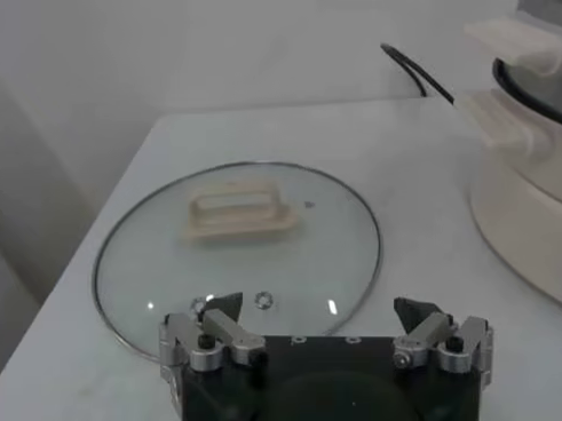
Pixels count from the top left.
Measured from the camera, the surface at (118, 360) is 30.2 cm away.
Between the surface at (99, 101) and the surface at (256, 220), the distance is 43.3 cm.
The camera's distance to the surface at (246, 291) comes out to 33.5 cm.
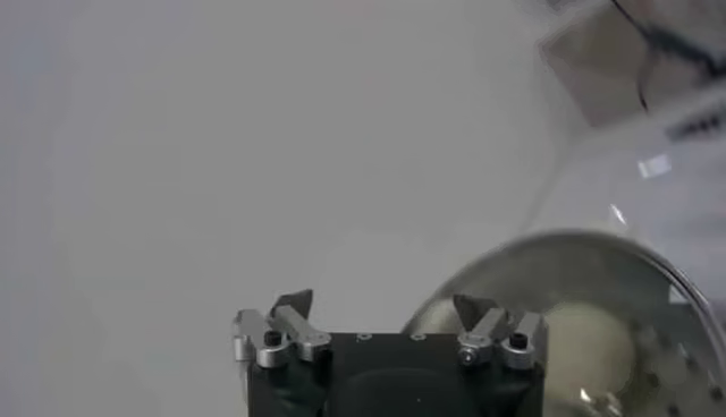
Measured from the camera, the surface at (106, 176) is 47.2 cm away.
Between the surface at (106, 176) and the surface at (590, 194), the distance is 86.1 cm.
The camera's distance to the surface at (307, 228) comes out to 56.9 cm.
